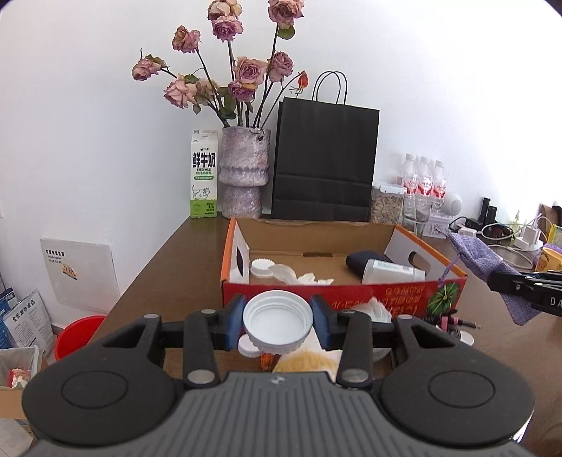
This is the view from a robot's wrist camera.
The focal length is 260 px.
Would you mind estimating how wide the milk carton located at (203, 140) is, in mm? 69 mm
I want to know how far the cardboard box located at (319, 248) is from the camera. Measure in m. 0.496 m
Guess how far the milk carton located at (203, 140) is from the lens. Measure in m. 0.617 m
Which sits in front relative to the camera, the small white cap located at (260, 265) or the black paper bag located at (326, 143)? the small white cap
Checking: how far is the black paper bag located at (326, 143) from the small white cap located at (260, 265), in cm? 37.7 cm
